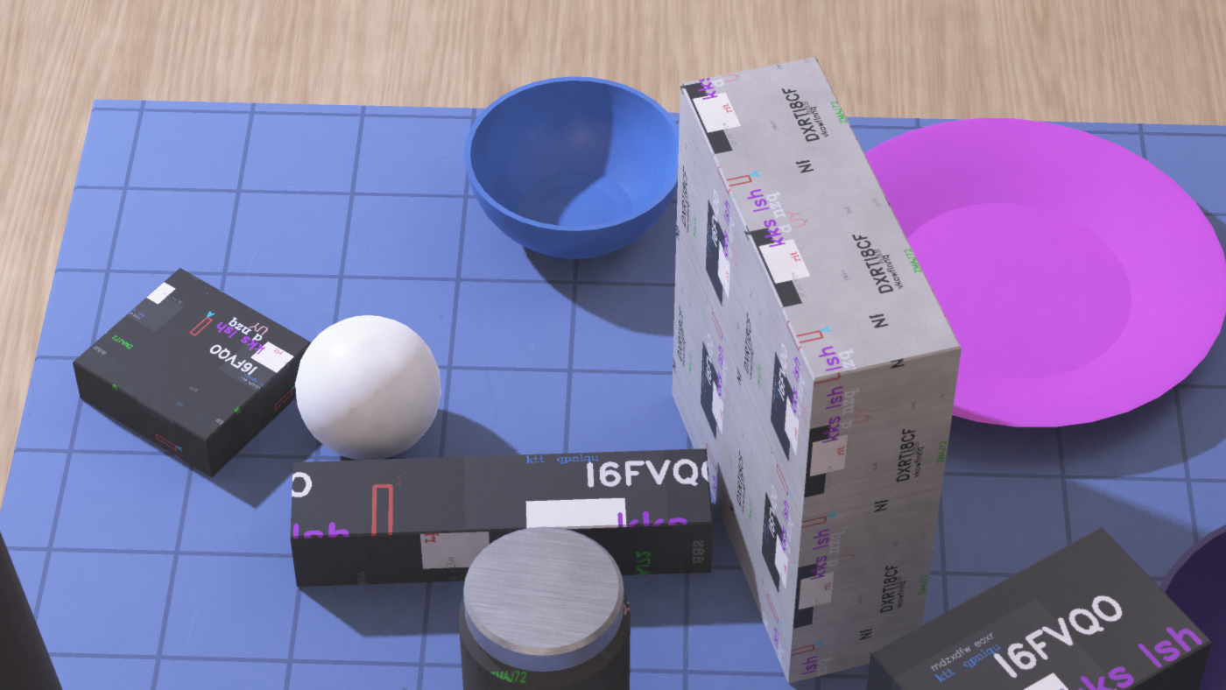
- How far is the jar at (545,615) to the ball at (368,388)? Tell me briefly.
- Around 0.6 feet.
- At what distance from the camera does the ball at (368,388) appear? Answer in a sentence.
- I'd estimate 4.1 feet.
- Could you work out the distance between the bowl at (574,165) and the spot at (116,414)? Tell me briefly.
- Around 0.9 feet.
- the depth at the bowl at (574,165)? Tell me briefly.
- Close to 4.7 feet.
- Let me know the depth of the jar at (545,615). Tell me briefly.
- 3.7 feet, roughly.
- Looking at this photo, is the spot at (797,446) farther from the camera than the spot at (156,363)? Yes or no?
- No.
